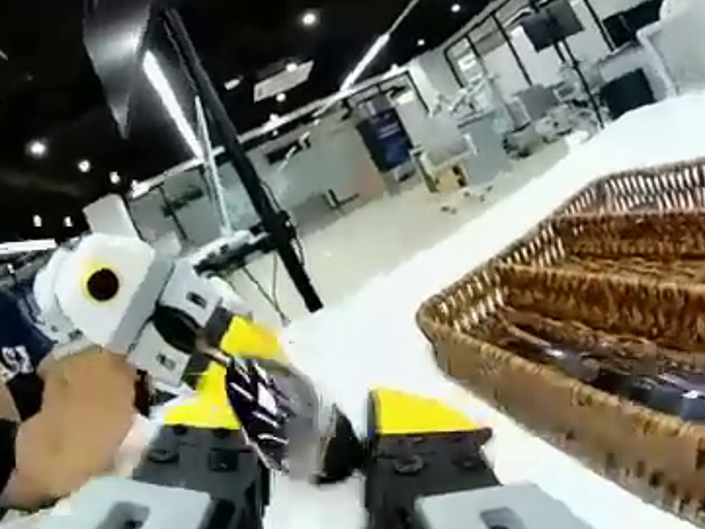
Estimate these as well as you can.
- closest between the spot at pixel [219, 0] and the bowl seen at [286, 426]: the bowl seen at [286, 426]
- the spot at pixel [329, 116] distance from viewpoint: 17.5 feet
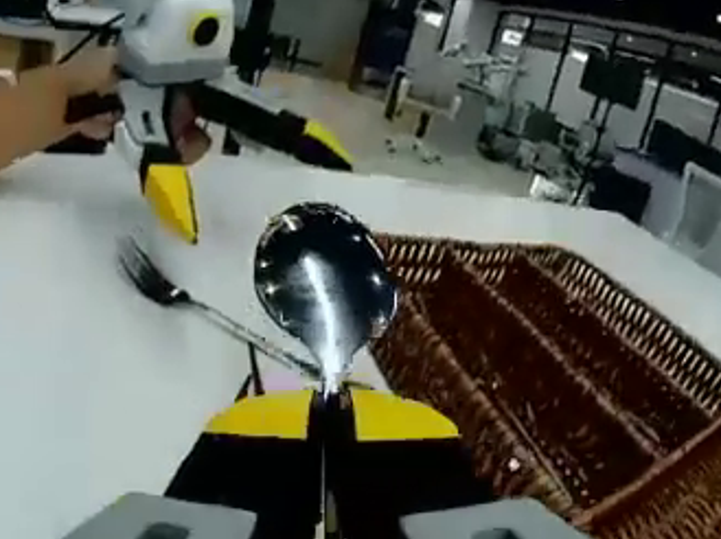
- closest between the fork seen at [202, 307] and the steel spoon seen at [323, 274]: the steel spoon
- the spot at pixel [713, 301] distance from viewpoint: 2.0 feet
